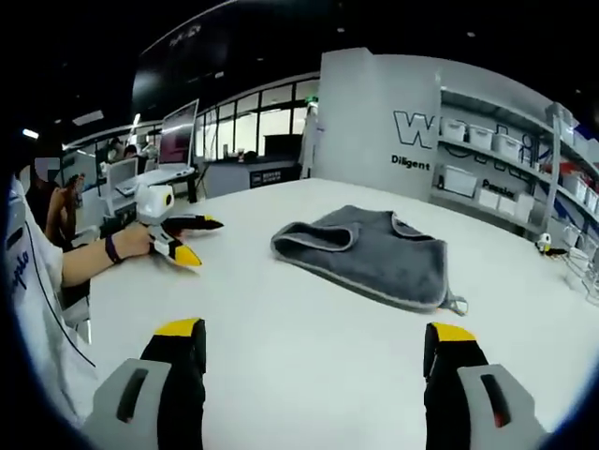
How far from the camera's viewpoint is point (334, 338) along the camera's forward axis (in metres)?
0.20

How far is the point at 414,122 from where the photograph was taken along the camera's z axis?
200.7 cm

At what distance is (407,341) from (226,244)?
368mm

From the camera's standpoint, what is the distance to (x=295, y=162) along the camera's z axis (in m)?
2.62

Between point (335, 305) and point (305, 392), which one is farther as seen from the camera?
point (335, 305)

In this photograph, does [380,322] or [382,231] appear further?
[382,231]

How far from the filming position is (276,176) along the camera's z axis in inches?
97.72

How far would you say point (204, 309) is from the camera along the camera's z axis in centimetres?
22.1

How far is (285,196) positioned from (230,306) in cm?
58.7

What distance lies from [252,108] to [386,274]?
504.9 cm

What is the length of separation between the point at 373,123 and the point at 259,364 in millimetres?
2792

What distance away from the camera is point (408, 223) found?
1.895 feet

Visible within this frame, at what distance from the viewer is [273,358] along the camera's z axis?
0.17 meters

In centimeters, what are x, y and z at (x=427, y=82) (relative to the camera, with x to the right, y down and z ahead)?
(151.5, -197.3, 166.5)

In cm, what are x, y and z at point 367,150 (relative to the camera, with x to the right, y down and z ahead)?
(77.0, -113.1, 245.1)

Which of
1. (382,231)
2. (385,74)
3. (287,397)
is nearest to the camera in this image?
(287,397)

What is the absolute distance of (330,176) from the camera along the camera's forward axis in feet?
9.15

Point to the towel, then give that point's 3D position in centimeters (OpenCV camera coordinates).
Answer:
(370, 253), at (10.8, 3.6, 35.0)
